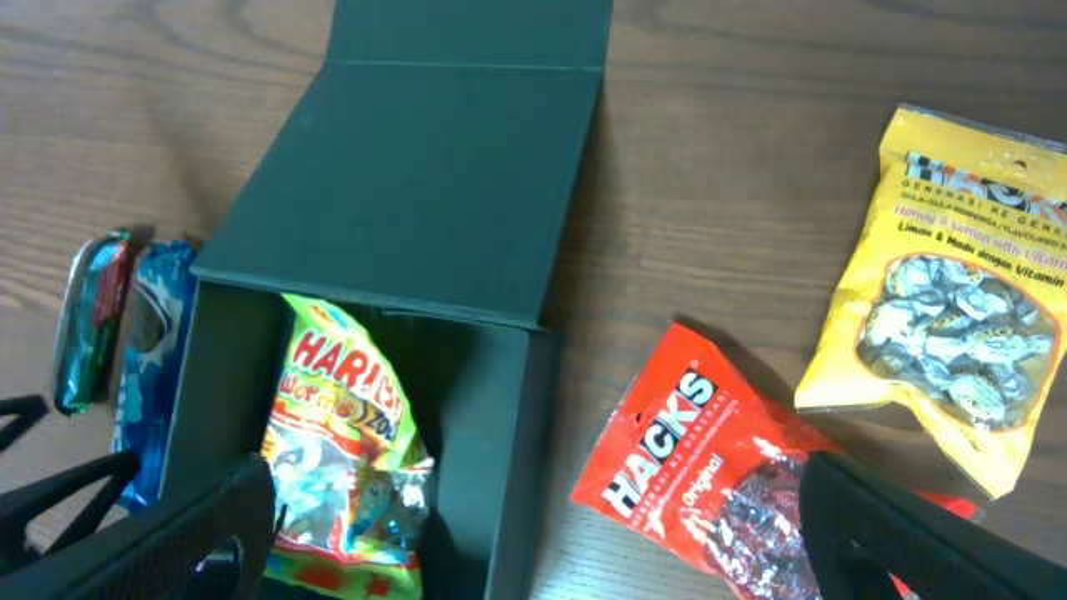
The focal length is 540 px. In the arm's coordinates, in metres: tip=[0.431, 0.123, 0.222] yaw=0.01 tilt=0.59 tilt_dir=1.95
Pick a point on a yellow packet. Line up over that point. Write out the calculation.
Yellow packet: pixel (939, 342)
Where the gripper would land: (620, 406)
Offset right in the image ≈ 0.152 m
Offset up in the image ≈ 0.034 m
Image right, in the arm's axes = (cos(yaw), sin(yaw)) = (cos(0.01), sin(0.01)) = (1.000, 0.010)
Image up, in the arm's axes = (-sin(yaw), cos(yaw)) = (-0.010, 1.000)
Move = offset right × image right + offset up × image up = 0.152 × (1.000, 0.010) + 0.034 × (-0.010, 1.000) = (0.152, 0.036) m
Goal = tip + move = (0.431, 0.123) + (0.152, 0.036) = (0.583, 0.159) m
Distance to move = √(0.152² + 0.036²) = 0.156 m
Already lined up (within 0.02 m)? 0.156 ≥ 0.02, so no
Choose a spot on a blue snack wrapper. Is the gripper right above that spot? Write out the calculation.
Blue snack wrapper: pixel (164, 285)
Where the gripper would land: (620, 406)
Offset right in the image ≈ -0.294 m
Offset up in the image ≈ 0.071 m
Image right, in the arm's axes = (cos(yaw), sin(yaw)) = (cos(0.01), sin(0.01)) = (1.000, 0.010)
Image up, in the arm's axes = (-sin(yaw), cos(yaw)) = (-0.010, 1.000)
Move = offset right × image right + offset up × image up = -0.294 × (1.000, 0.010) + 0.071 × (-0.010, 1.000) = (-0.295, 0.068) m
Goal = tip + move = (0.431, 0.123) + (-0.295, 0.068) = (0.136, 0.191) m
Distance to move = √((-0.295)² + 0.068²) = 0.303 m
Lined up (within 0.02 m)? 0.303 ≥ 0.02, so no
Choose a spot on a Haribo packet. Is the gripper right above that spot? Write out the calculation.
Haribo packet: pixel (350, 464)
Where the gripper would land: (620, 406)
Offset right in the image ≈ -0.156 m
Offset up in the image ≈ -0.037 m
Image right, in the arm's axes = (cos(yaw), sin(yaw)) = (cos(0.01), sin(0.01)) = (1.000, 0.010)
Image up, in the arm's axes = (-sin(yaw), cos(yaw)) = (-0.010, 1.000)
Move = offset right × image right + offset up × image up = -0.156 × (1.000, 0.010) + (-0.037) × (-0.010, 1.000) = (-0.156, -0.039) m
Goal = tip + move = (0.431, 0.123) + (-0.156, -0.039) = (0.275, 0.084) m
Distance to move = √((-0.156)² + (-0.039)²) = 0.161 m
Lined up (within 0.02 m)? 0.161 ≥ 0.02, so no
